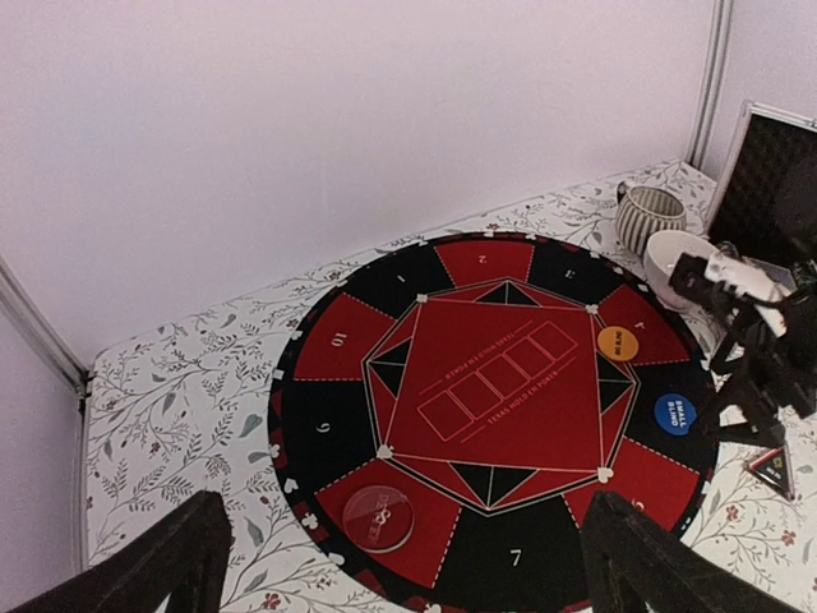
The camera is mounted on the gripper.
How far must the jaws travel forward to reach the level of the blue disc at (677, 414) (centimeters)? About 22.2 centimeters
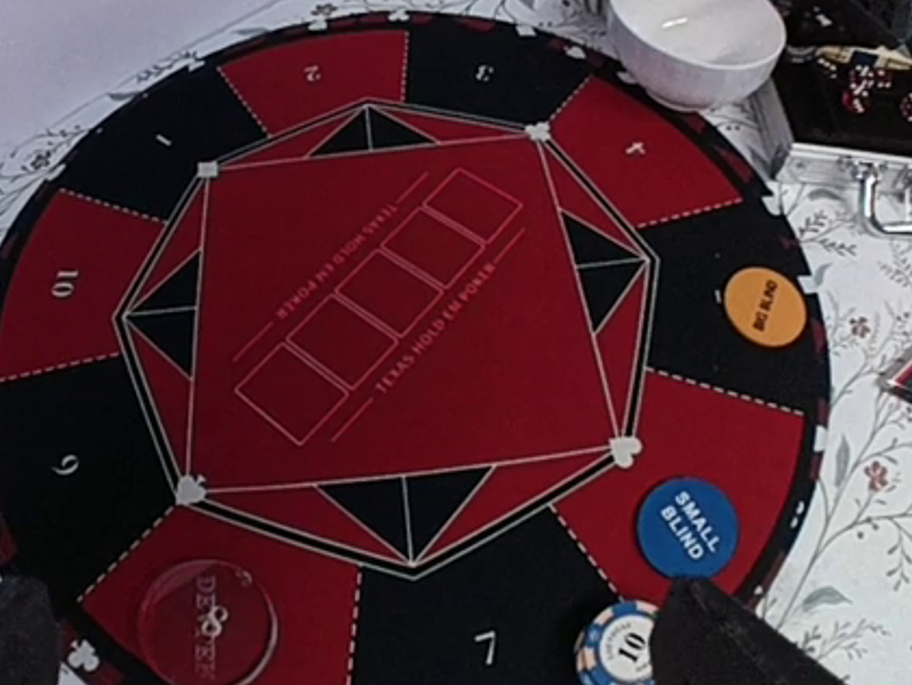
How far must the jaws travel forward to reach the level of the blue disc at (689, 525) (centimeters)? About 15.0 centimeters
